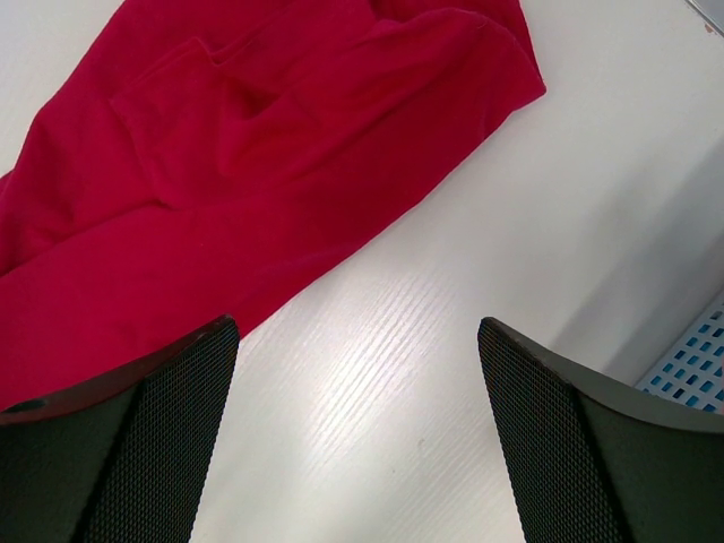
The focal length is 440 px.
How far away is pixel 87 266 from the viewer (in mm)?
266

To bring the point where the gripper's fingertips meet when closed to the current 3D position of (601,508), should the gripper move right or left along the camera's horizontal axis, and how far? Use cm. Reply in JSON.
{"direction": "right", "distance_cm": 4.3}

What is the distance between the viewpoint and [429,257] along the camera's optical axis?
0.897ft

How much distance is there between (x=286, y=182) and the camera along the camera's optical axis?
255 millimetres

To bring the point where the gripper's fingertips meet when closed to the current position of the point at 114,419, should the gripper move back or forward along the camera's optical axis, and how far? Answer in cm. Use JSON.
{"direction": "back", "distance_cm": 7.2}

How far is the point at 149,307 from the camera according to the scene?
0.270 metres

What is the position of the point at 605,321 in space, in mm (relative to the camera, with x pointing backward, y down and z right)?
(-282, 33, 155)

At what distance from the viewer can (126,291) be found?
268 mm

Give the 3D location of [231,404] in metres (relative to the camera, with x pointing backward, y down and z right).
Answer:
(-0.291, 0.088, -0.087)

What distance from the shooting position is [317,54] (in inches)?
9.37

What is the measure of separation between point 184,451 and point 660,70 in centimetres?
30.8

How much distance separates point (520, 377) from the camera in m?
0.111

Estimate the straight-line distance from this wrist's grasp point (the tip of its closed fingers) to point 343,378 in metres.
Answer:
0.148

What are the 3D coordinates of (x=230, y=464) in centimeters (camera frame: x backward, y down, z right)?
(-29.9, 13.1, -9.1)

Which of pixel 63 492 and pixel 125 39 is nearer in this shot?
pixel 63 492

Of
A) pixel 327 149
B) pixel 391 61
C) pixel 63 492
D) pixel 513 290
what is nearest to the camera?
pixel 63 492

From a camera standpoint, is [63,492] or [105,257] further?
[105,257]

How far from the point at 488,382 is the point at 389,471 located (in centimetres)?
19.0

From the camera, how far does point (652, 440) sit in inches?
2.39

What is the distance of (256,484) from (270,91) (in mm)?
254

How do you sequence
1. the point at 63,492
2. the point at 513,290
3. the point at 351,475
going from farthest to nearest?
the point at 351,475 > the point at 513,290 > the point at 63,492

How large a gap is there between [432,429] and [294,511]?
0.113 metres

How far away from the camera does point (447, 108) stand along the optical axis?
0.242 m

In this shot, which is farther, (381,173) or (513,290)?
(513,290)

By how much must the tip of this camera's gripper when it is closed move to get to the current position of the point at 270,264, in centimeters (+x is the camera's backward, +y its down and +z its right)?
(-11.6, -2.2, -5.3)

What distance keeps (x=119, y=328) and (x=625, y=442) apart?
28.2 cm

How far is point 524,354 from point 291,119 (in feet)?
0.622
